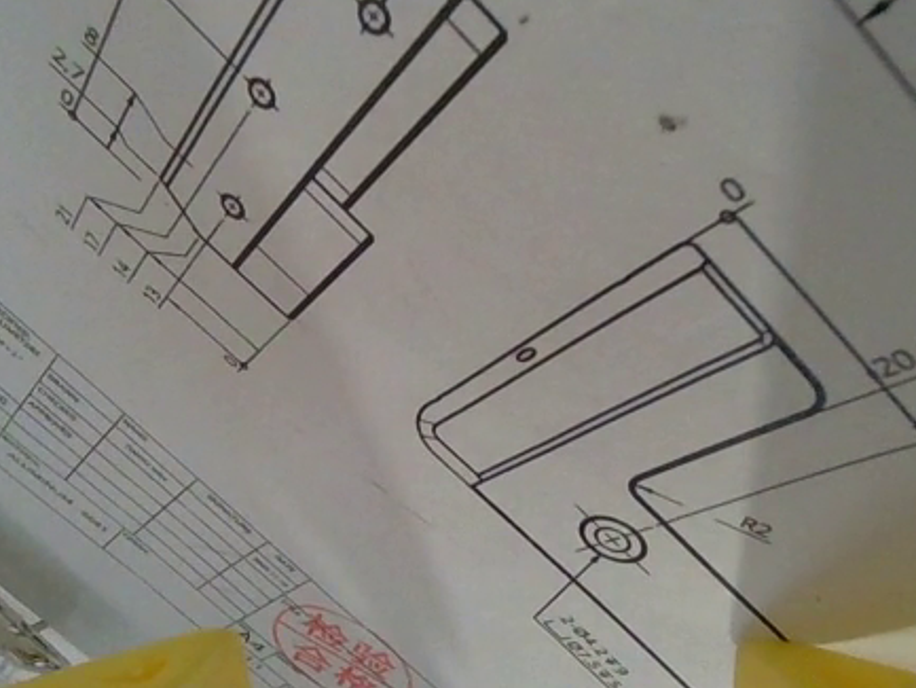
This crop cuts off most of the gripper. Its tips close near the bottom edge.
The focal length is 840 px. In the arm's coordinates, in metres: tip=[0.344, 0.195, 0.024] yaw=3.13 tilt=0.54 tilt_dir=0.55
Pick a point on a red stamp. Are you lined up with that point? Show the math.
Red stamp: pixel (343, 655)
Where the gripper would land: (538, 596)
Error right in the picture ≈ -0.033 m
Error up in the picture ≈ -0.037 m
Picture right, in the arm's axes = (cos(yaw), sin(yaw)) = (cos(3.13), sin(3.13)) = (-1.000, 0.012)
Picture up, in the arm's axes = (-sin(yaw), cos(yaw)) = (-0.012, -1.000)
Move = error right × picture right + error up × picture up = -0.033 × (-1.000, 0.012) + (-0.037) × (-0.012, -1.000) = (0.033, 0.037) m
New position = tip + move = (0.344, 0.195) + (0.033, 0.037) = (0.377, 0.232) m
Length of the move = √(0.033² + 0.037²) = 0.050 m
Lined up (within 0.02 m)? 0.050 ≥ 0.02, so no
